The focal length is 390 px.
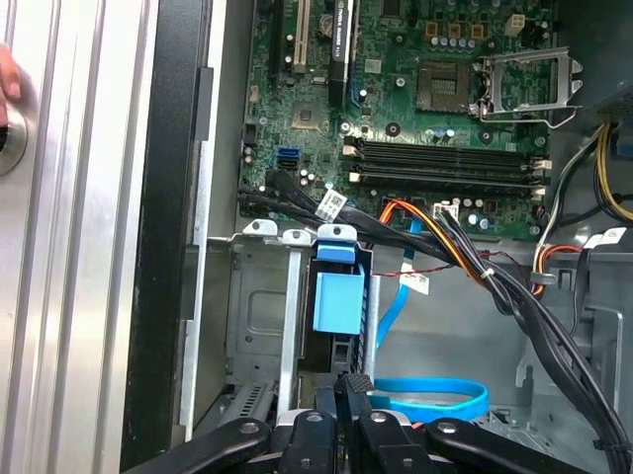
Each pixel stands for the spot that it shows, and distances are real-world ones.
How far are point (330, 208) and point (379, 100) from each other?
12.8cm

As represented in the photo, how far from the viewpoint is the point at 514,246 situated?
1.062 feet

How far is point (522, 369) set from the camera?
0.271 metres

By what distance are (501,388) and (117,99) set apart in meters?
0.421

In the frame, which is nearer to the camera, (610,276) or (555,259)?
(610,276)

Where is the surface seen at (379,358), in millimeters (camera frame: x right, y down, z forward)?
(56, 101, 335)

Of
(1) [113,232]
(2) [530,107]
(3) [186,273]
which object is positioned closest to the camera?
(3) [186,273]

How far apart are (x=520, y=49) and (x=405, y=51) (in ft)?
0.309

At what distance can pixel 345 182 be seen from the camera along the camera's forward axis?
1.049ft

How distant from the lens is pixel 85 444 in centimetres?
33.9

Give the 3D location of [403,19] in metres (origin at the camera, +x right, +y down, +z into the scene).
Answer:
(0.074, -0.185, 0.323)

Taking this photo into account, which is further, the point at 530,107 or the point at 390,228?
the point at 530,107

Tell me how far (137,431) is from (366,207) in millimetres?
223

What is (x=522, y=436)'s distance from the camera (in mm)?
291

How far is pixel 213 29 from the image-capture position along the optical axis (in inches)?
6.71

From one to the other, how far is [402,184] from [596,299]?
14.9cm

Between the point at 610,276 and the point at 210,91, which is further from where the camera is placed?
the point at 610,276

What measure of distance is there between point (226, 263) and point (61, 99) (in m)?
0.217

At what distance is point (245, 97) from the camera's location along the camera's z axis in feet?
1.065

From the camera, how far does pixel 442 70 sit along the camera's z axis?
1.048 feet

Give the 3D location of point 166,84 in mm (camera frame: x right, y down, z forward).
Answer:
(-62, -66, 163)

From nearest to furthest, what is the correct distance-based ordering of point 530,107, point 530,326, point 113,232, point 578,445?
1. point 530,326
2. point 578,445
3. point 530,107
4. point 113,232

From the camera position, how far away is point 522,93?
315 mm
